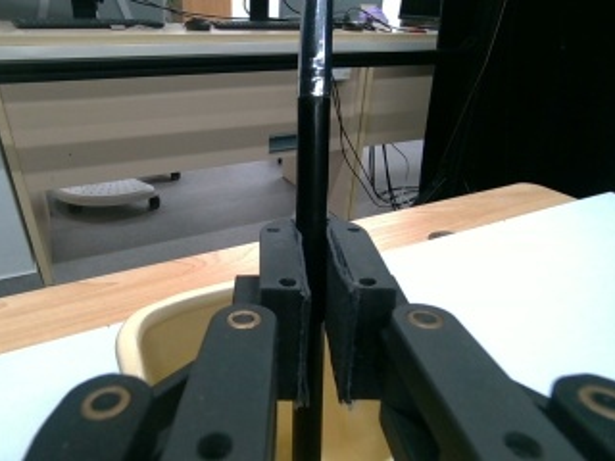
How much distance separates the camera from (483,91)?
1343 mm

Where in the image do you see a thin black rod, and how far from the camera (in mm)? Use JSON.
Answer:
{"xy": [314, 173], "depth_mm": 102}

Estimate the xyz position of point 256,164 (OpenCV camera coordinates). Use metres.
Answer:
(-0.299, -0.383, 2.396)

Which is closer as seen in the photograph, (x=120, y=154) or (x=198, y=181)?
(x=120, y=154)

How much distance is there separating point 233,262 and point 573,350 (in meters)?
0.270

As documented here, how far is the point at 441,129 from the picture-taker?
1437mm

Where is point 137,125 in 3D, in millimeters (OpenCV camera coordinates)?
(-518, -319, 1223)

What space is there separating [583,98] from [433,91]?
407 millimetres

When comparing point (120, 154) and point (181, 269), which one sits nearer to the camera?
point (181, 269)

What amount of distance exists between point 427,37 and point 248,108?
1.967 feet

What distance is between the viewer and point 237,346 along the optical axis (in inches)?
2.51

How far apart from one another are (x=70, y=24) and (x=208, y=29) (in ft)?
1.411

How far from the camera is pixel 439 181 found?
150.6 cm

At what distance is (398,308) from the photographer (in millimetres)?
77

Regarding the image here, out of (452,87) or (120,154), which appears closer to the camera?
(120,154)

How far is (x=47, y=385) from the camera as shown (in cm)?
23.0

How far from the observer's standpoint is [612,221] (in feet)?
1.570

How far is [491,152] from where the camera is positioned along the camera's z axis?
1.467 m
